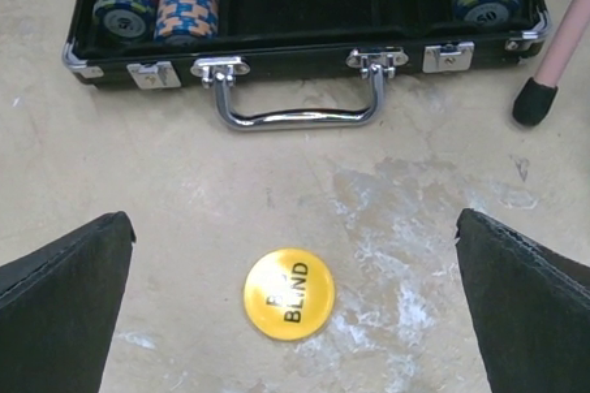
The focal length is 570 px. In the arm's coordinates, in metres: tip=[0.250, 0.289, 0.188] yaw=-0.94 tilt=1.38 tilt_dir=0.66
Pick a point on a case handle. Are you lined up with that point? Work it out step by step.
Case handle: pixel (218, 70)
Where the gripper would land if lowered vertically: (332, 381)
Offset right in the picture ≈ -0.060 m
Offset up in the picture ≈ 0.170 m
Picture right, in the arm's axes = (cos(yaw), sin(yaw)) = (cos(-0.94), sin(-0.94)) = (0.590, -0.808)
Picture up, in the arm's axes = (-sin(yaw), cos(yaw)) = (0.808, 0.590)
Move = offset right · picture right + offset up · picture up = -0.060 · (0.590, -0.808) + 0.170 · (0.808, 0.590) = (0.102, 0.149) m
Target = tip + move = (0.250, 0.289) + (0.102, 0.149) = (0.352, 0.438) m
Length of the move = √(0.102² + 0.149²) = 0.181 m
Lined up (within 0.02 m)? 0.181 ≥ 0.02, so no
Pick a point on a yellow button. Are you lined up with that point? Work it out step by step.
Yellow button: pixel (291, 285)
Where the gripper would land if lowered vertically: (332, 381)
Offset right in the picture ≈ -0.020 m
Offset up in the picture ≈ 0.048 m
Picture right, in the arm's axes = (cos(yaw), sin(yaw)) = (cos(-0.94), sin(-0.94)) = (0.590, -0.808)
Picture up, in the arm's axes = (-sin(yaw), cos(yaw)) = (0.808, 0.590)
Move = offset right · picture right + offset up · picture up = -0.020 · (0.590, -0.808) + 0.048 · (0.808, 0.590) = (0.027, 0.044) m
Target = tip + move = (0.250, 0.289) + (0.027, 0.044) = (0.277, 0.333) m
Length of the move = √(0.027² + 0.044²) = 0.052 m
Lined up (within 0.02 m)? 0.052 ≥ 0.02, so no
